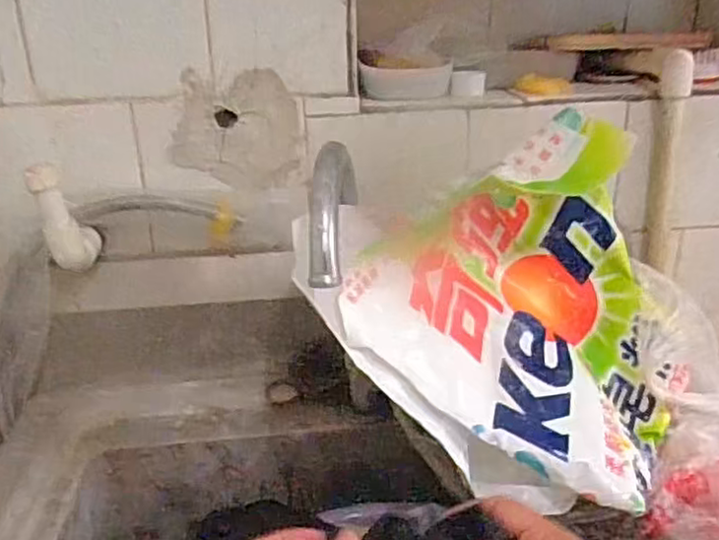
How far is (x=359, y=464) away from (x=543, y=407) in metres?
0.18

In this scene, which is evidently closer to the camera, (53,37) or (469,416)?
(469,416)

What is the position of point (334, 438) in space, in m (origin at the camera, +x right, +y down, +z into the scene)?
(-0.023, 0.152, 0.616)

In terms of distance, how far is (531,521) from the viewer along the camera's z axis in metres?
0.36

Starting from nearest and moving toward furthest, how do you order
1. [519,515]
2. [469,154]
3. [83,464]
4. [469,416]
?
[519,515] → [469,416] → [83,464] → [469,154]

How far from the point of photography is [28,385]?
0.63 metres

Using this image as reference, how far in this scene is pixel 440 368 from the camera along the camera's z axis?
0.51 m

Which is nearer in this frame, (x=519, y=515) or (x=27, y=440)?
(x=519, y=515)

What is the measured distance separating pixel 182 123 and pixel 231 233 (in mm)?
108

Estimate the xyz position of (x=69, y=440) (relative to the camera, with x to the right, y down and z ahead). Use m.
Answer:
(-0.255, 0.150, 0.597)

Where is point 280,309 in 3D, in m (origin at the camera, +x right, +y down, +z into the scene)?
(-0.076, 0.038, 0.656)

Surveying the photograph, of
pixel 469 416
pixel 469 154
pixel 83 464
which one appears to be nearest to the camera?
pixel 469 416

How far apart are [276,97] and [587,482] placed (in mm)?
403

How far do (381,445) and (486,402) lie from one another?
13.2 centimetres

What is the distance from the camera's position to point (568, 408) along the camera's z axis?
513 millimetres

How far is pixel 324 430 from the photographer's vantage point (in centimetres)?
61.8

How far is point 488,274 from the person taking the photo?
22.48 inches

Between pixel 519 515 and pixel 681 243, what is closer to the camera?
pixel 519 515

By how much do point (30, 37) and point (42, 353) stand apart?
10.97 inches

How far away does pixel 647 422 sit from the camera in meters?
0.55

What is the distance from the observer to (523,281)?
578 millimetres

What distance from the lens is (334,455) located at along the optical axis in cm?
61.7

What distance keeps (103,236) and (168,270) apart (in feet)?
0.22
